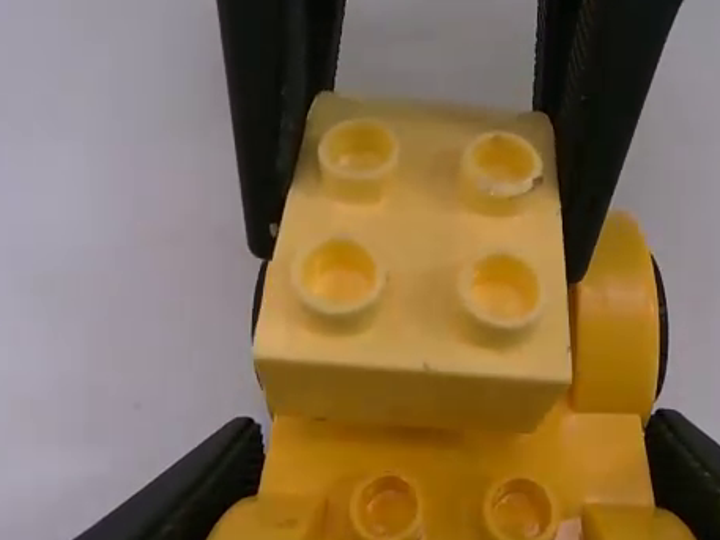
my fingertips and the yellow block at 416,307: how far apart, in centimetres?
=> 3.9 cm
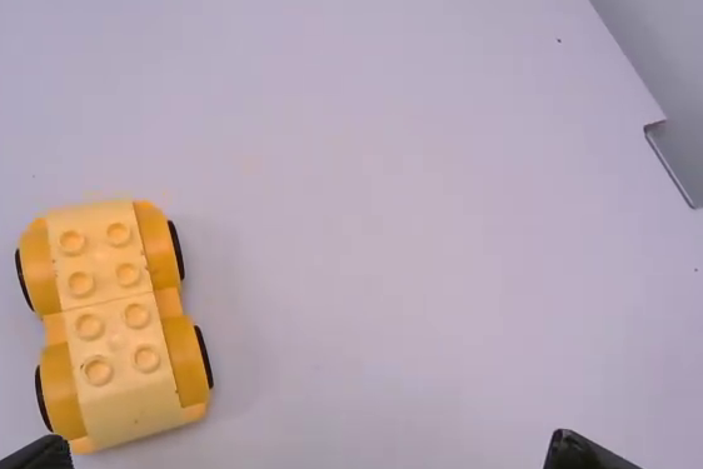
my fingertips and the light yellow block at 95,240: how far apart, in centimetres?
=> 12.5 cm
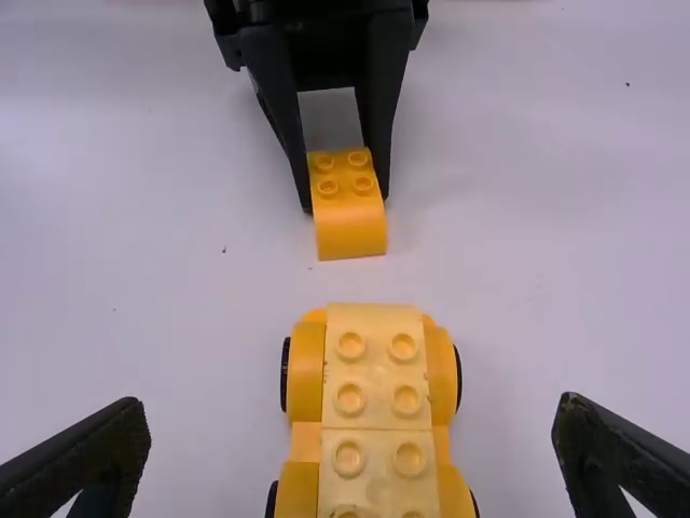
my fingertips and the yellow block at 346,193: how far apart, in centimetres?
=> 11.8 cm
